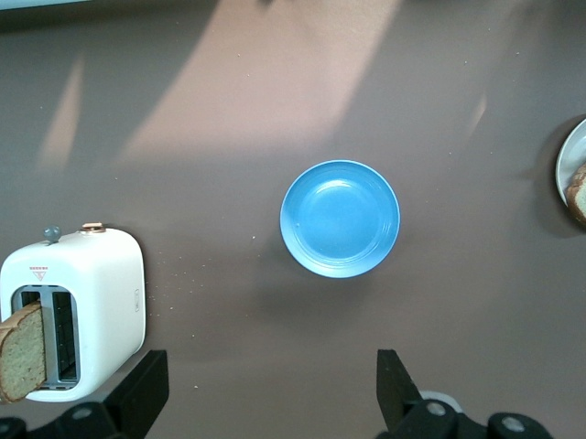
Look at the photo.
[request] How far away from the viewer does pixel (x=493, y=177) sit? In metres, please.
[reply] 0.605 m.
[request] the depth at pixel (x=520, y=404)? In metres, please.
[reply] 0.654 m.
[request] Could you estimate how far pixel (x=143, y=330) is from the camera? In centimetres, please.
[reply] Somewhere near 62.3 cm.
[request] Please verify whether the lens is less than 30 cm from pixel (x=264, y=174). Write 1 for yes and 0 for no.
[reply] 0
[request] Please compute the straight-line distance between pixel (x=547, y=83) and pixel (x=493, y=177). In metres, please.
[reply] About 0.175 m.
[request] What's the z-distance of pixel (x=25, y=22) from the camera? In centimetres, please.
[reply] I'd estimate 58.3 cm.
